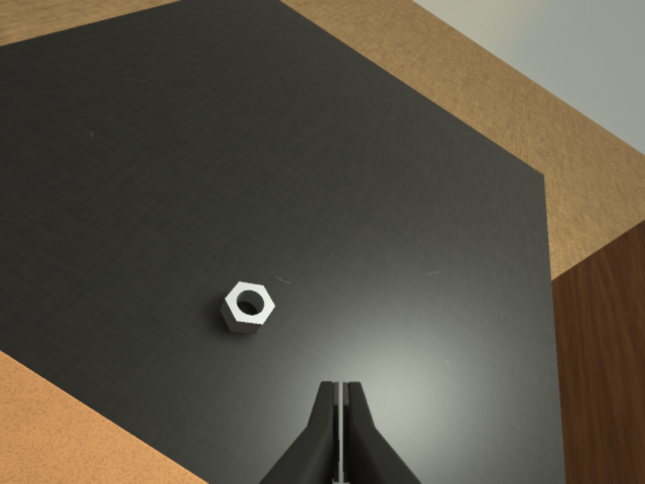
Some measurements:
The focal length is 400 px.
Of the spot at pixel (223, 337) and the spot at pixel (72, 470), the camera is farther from the spot at pixel (223, 337).
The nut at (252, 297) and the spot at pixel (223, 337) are 0.036 metres apart.
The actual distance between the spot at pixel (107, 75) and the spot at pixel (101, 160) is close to 0.123 metres.
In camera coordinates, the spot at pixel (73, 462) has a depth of 0.186 metres.
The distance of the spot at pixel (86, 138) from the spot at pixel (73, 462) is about 0.259 metres.
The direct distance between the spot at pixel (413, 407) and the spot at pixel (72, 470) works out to 0.227 metres.
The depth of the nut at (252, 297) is 0.302 metres.
